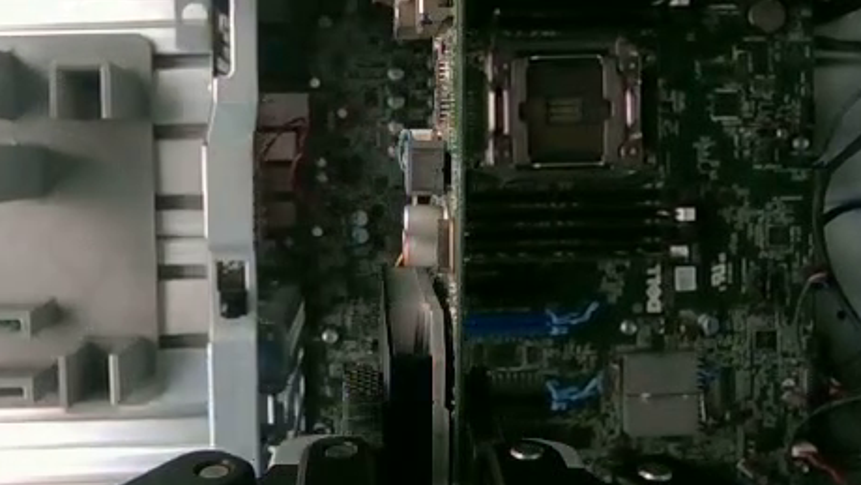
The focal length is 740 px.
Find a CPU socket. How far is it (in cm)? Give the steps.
Position in the image: (564, 100)
Edge pixels: (487, 103), (639, 103)
Size in pixels = 639 - 487 = 152 px
Physical size ≈ 8.3 cm
Depth = focal length * physical size / size in pixels = 740 * 8.3 / 152 = 40.4 cm
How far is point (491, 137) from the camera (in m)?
0.400
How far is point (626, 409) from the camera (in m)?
0.406
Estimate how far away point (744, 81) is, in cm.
40.8
